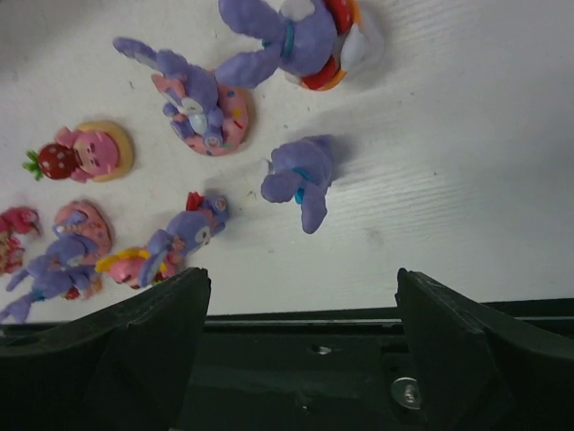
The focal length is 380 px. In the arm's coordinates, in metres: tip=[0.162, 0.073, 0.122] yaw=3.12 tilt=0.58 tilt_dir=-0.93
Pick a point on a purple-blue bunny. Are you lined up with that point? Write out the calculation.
Purple-blue bunny: at (298, 34)
Where the gripper would land: (365, 161)
Error right in the image ≈ -0.018 m
Error up in the image ≈ 0.077 m
Image right, in the arm's axes = (cos(yaw), sin(yaw)) = (cos(3.12), sin(3.12)) = (-1.000, 0.022)
Image up, in the arm's axes = (-sin(yaw), cos(yaw)) = (-0.022, -1.000)
Move = error right * image right + error up * image up = -0.018 * (-1.000, 0.022) + 0.077 * (-0.022, -1.000) = (0.016, -0.077) m
Goal = tip + move = (0.162, 0.073) + (0.016, -0.077) = (0.178, -0.004) m
Distance to move = sqrt(0.016^2 + (-0.077)^2) = 0.079 m
Lined up (within 0.02 m)? 0.079 >= 0.02, so no
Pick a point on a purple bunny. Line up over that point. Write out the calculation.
Purple bunny: at (302, 163)
Where the gripper would land: (365, 161)
Error right in the image ≈ -0.024 m
Error up in the image ≈ 0.011 m
Image right, in the arm's axes = (cos(yaw), sin(yaw)) = (cos(3.12), sin(3.12)) = (-1.000, 0.022)
Image up, in the arm's axes = (-sin(yaw), cos(yaw)) = (-0.022, -1.000)
Move = error right * image right + error up * image up = -0.024 * (-1.000, 0.022) + 0.011 * (-0.022, -1.000) = (0.024, -0.012) m
Goal = tip + move = (0.162, 0.073) + (0.024, -0.012) = (0.186, 0.061) m
Distance to move = sqrt(0.024^2 + (-0.012)^2) = 0.027 m
Lined up to begin with (within 0.02 m)? 0.027 >= 0.02, so no
